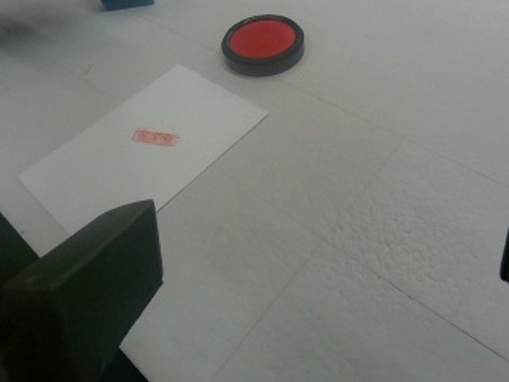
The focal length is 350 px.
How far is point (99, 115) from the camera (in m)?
0.268
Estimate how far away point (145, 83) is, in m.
0.285
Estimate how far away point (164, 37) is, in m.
0.321
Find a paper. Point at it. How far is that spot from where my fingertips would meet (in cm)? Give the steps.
Where the fingertips would meet: pixel (325, 210), depth ≈ 11.2 cm
Paper: pixel (139, 155), depth ≈ 24.2 cm
Ahead = object depth − fingertip depth = 24.2 − 11.2 = 13.0 cm
Right of the fingertips ≈ -12.1 cm
Down from the fingertips ≈ -3.1 cm
Distance = √(ahead² + right² + down²) = √(13.0² + (-12.1)² + (-3.1)²) = 18.0 cm
